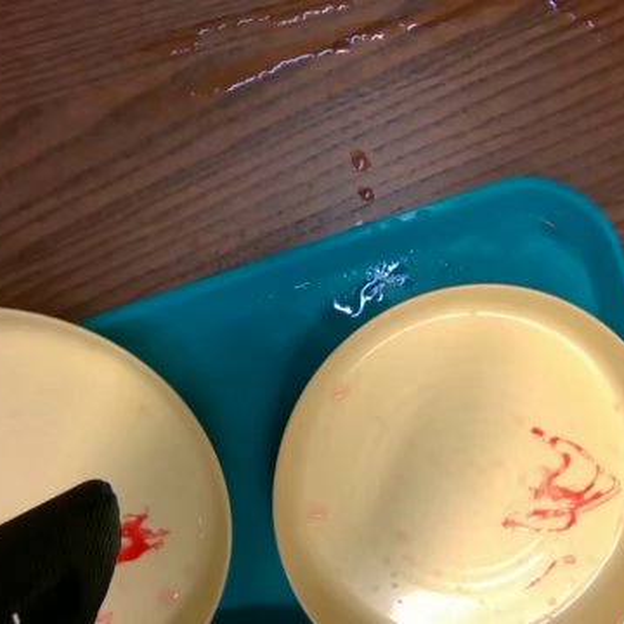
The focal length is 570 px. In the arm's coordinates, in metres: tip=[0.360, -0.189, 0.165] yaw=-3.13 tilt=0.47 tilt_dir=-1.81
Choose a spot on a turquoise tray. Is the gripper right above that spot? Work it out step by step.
Turquoise tray: at (238, 335)
Where the gripper would land: (345, 384)
Gap right in the picture ≈ -0.049 m
Gap up in the picture ≈ 0.022 m
Picture right, in the arm's axes = (cos(yaw), sin(yaw)) = (cos(-3.13), sin(-3.13)) = (-1.000, -0.012)
Picture up, in the arm's axes = (-sin(yaw), cos(yaw)) = (0.012, -1.000)
Move = gap right × picture right + gap up × picture up = -0.049 × (-1.000, -0.012) + 0.022 × (0.012, -1.000) = (0.049, -0.021) m
Goal = tip + move = (0.360, -0.189) + (0.049, -0.021) = (0.409, -0.210) m
Distance to move = √(0.049² + (-0.021)²) = 0.053 m
Lined up (within 0.02 m)? 0.053 ≥ 0.02, so no
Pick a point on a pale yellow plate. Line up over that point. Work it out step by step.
Pale yellow plate: at (477, 477)
Where the gripper would land: (345, 384)
Gap right in the picture ≈ 0.063 m
Gap up in the picture ≈ -0.046 m
Picture right, in the arm's axes = (cos(yaw), sin(yaw)) = (cos(-3.13), sin(-3.13)) = (-1.000, -0.012)
Picture up, in the arm's axes = (-sin(yaw), cos(yaw)) = (0.012, -1.000)
Move = gap right × picture right + gap up × picture up = 0.063 × (-1.000, -0.012) + (-0.046) × (0.012, -1.000) = (-0.064, 0.045) m
Goal = tip + move = (0.360, -0.189) + (-0.064, 0.045) = (0.296, -0.144) m
Distance to move = √((-0.064)² + 0.045²) = 0.078 m
Lined up already (within 0.02 m)? 0.078 ≥ 0.02, so no
